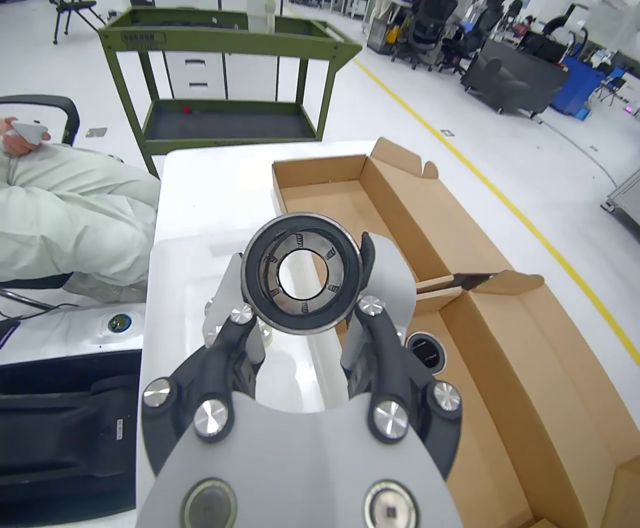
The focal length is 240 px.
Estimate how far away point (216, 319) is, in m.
0.09
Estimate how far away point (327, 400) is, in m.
0.30
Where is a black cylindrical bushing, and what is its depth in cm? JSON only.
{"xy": [302, 273], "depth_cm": 35.5}
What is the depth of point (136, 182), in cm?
59.9
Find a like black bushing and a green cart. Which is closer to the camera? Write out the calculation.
Like black bushing: at (424, 352), depth ~ 29.9 cm
Green cart: at (233, 43), depth ~ 63.0 cm
Compare the depths: 29.9 < 63.0
Closer: like black bushing
